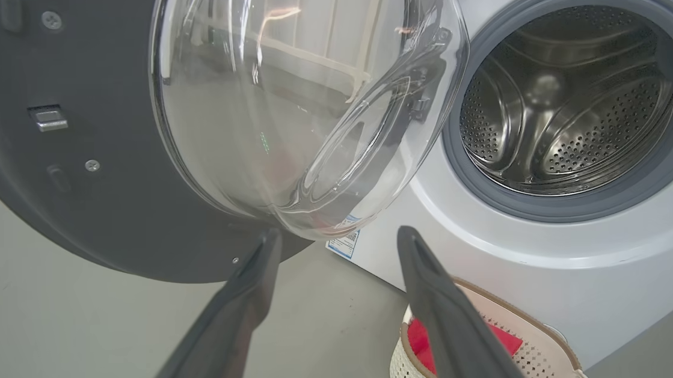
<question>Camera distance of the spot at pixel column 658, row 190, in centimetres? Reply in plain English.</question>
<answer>The distance from the camera to the spot at pixel column 658, row 190 is 39 cm.</answer>
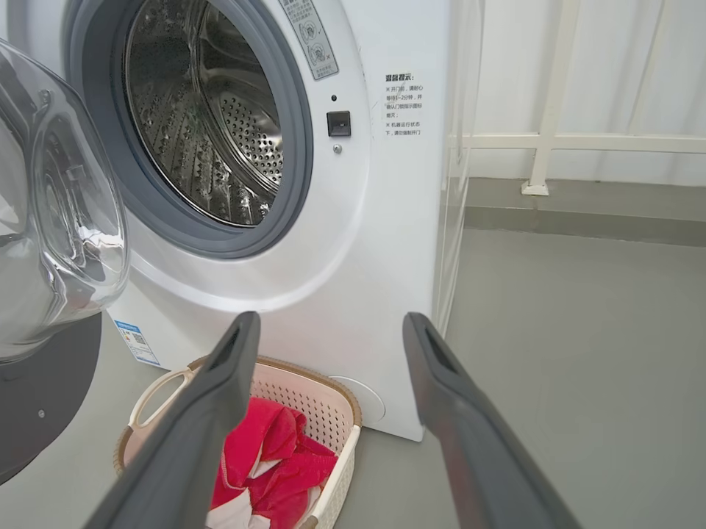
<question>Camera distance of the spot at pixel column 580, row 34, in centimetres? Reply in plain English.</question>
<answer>The distance from the camera to the spot at pixel column 580, row 34 is 95 cm.</answer>
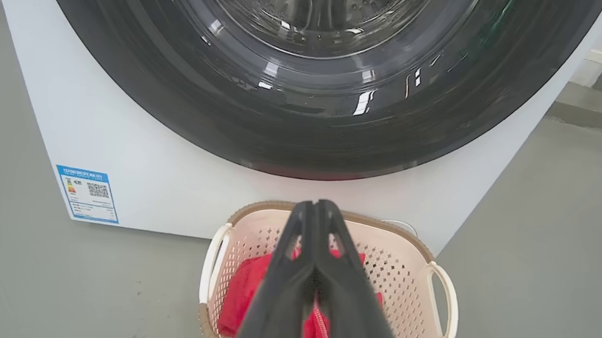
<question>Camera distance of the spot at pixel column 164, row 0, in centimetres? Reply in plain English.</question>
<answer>The distance from the camera to the spot at pixel column 164, row 0 is 34 cm.</answer>
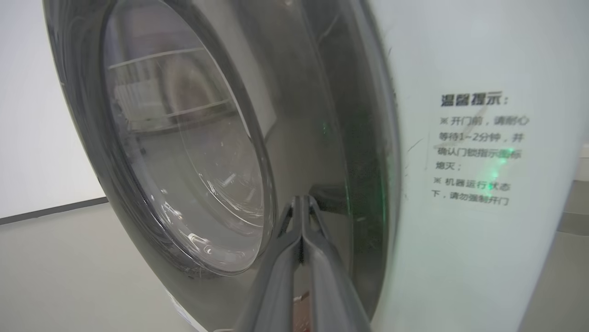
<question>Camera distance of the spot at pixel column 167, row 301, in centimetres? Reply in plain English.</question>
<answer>The distance from the camera to the spot at pixel column 167, row 301 is 64 cm.</answer>
